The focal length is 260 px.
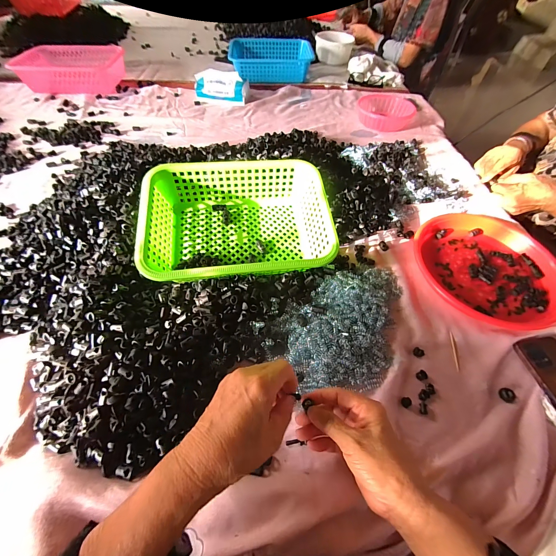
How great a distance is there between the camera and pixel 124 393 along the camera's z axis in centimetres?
32.3

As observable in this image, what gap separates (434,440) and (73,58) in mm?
1499

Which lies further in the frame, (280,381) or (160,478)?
(280,381)

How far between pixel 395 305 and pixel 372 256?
4.38 inches

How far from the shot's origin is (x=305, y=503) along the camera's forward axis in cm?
27.9

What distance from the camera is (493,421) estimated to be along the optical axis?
34.5 cm

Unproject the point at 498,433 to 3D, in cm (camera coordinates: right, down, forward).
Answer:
(28.0, 19.7, 33.3)

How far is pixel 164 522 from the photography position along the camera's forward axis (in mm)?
183

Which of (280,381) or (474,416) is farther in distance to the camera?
(474,416)

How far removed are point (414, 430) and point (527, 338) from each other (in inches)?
9.42

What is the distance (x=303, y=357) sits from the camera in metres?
0.378

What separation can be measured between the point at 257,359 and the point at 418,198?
515 millimetres

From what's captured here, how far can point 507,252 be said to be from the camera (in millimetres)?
517

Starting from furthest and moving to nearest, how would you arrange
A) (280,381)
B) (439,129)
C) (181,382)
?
(439,129) > (181,382) > (280,381)

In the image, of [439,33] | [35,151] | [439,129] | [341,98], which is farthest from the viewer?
[439,33]

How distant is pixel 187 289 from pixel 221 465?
0.277 metres

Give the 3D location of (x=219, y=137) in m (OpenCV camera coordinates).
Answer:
(-0.169, -0.407, 0.759)

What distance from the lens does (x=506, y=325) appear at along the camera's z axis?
0.418 meters

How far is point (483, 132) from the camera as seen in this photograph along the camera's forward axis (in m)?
0.819

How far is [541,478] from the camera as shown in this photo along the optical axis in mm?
304

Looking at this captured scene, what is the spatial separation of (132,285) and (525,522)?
0.583 m

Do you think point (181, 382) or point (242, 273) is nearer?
point (181, 382)

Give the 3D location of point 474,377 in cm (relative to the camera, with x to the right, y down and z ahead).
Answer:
(28.7, 14.5, 38.2)
